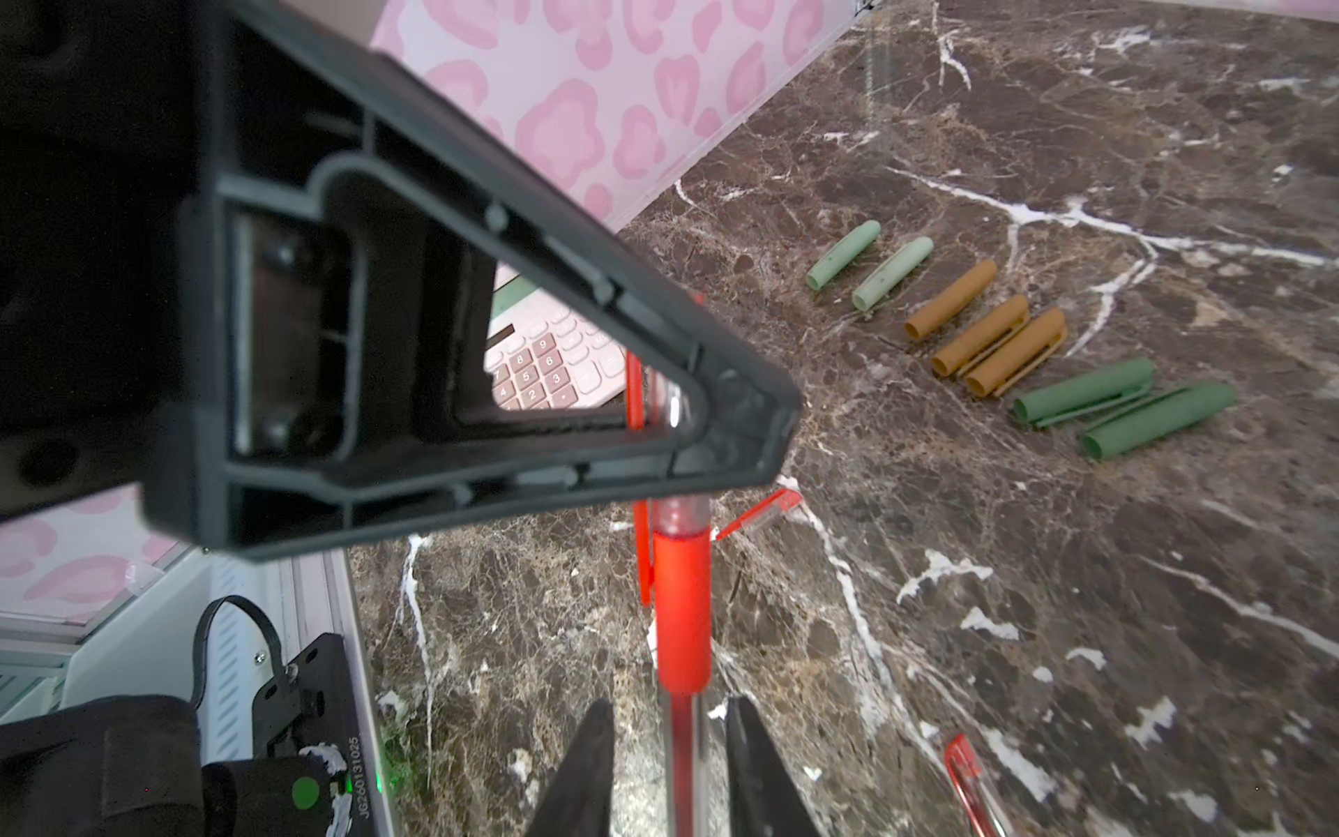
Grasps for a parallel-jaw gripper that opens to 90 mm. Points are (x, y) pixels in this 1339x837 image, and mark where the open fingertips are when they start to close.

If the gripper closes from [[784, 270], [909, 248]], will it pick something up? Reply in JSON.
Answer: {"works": false, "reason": "slips"}

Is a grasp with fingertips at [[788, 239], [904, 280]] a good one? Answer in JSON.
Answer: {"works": false, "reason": "blocked"}

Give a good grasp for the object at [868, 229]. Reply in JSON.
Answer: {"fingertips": [[824, 248], [864, 271]]}

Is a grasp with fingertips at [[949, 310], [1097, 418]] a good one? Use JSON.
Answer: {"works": false, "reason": "blocked"}

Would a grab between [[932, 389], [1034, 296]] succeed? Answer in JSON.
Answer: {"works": true}

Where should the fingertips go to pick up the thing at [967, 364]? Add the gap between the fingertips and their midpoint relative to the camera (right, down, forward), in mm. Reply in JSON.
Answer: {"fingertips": [[959, 403], [1042, 301]], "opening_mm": 76, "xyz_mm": [186, -35, 259]}

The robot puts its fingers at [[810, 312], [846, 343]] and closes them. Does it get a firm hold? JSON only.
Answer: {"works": false, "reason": "misses"}

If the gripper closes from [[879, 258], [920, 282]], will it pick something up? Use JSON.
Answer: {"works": true}

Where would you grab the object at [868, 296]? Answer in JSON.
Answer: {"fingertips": [[866, 264], [916, 292]]}

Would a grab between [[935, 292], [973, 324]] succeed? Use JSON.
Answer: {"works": true}

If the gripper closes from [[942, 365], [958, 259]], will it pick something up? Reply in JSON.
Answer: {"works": false, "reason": "blocked"}

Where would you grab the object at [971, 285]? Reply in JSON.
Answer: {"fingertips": [[895, 345], [1006, 274]]}

